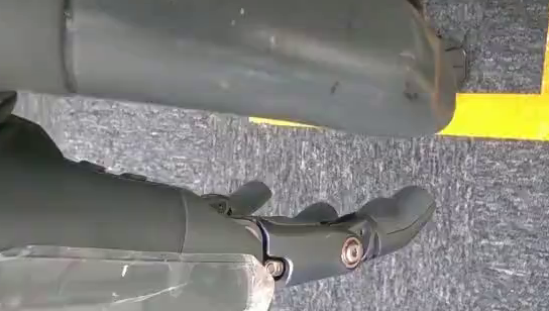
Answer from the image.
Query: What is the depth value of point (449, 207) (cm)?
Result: Maybe 58.8 cm.
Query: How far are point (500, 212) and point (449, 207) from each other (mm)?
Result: Around 65 mm.
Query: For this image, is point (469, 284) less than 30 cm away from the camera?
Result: no
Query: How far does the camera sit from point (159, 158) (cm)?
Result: Estimated at 90.7 cm.
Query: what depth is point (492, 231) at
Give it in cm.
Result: The depth is 55.7 cm.
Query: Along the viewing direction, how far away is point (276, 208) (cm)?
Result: Roughly 74.8 cm.
